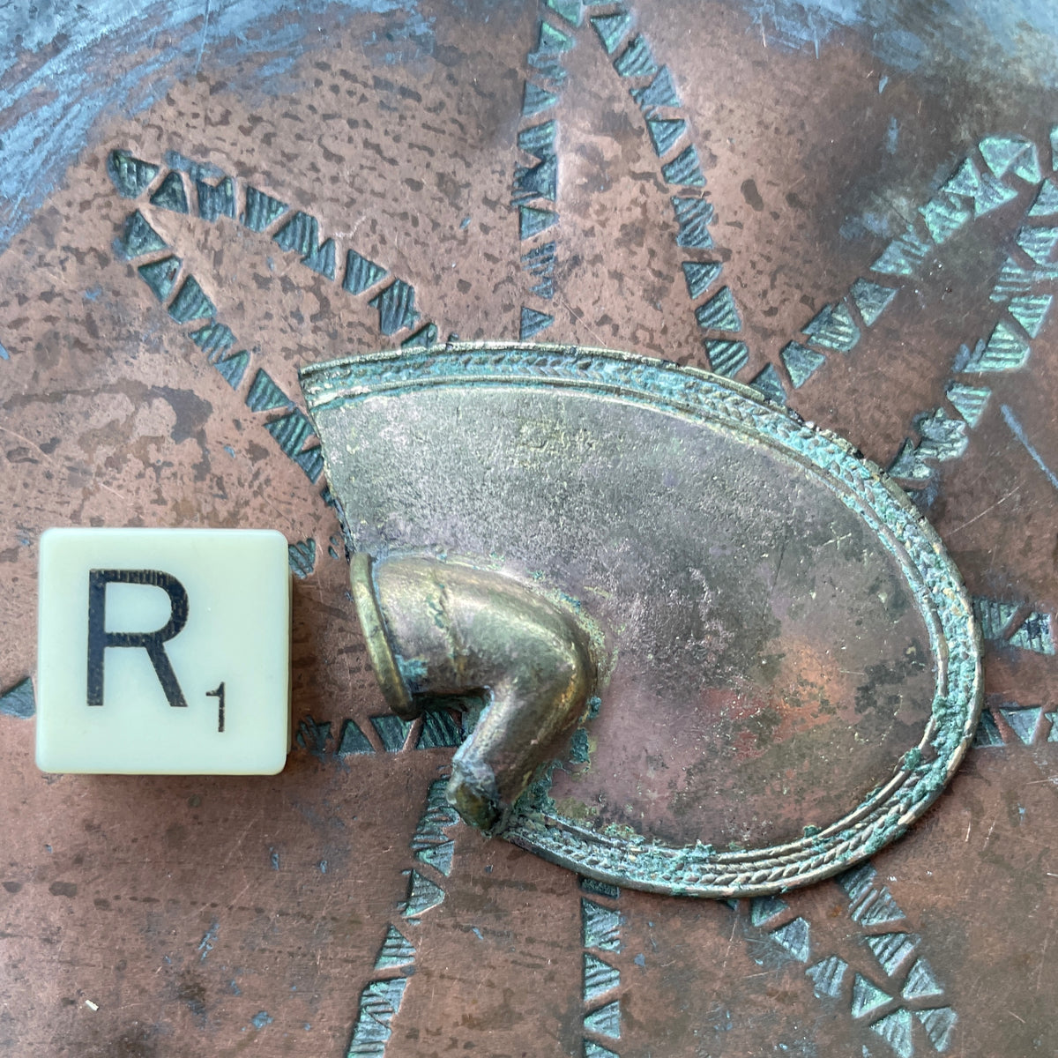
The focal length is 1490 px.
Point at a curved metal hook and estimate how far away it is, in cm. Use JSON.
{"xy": [475, 655], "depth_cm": 11.0}
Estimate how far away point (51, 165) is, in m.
0.118
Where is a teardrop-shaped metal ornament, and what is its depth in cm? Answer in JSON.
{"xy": [651, 608], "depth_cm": 11.6}
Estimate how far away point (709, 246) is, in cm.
11.7
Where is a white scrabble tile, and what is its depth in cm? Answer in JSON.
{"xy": [164, 651], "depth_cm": 11.1}
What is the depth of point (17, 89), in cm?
11.8
